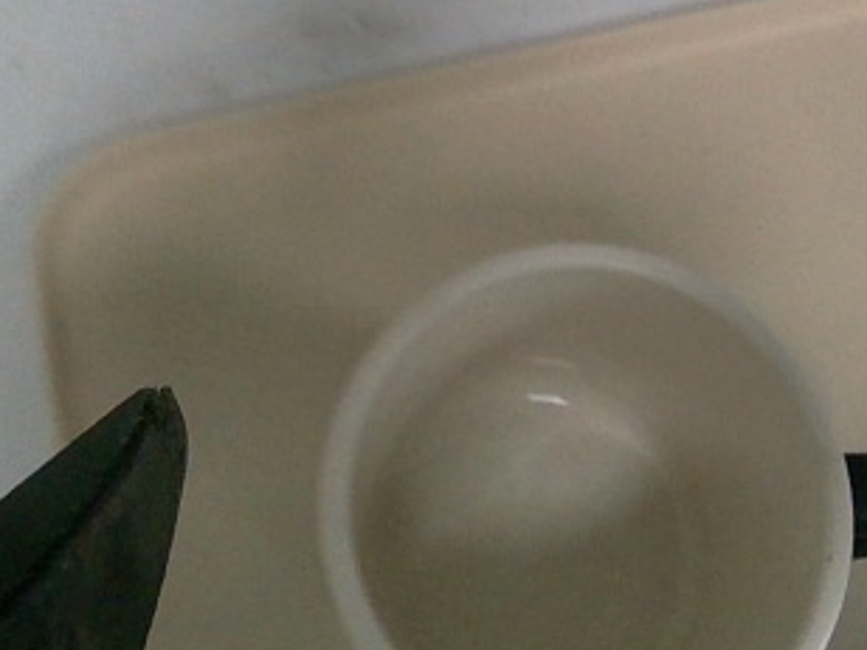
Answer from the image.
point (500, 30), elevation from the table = 0 centimetres.
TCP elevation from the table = 18 centimetres.
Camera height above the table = 28 centimetres.
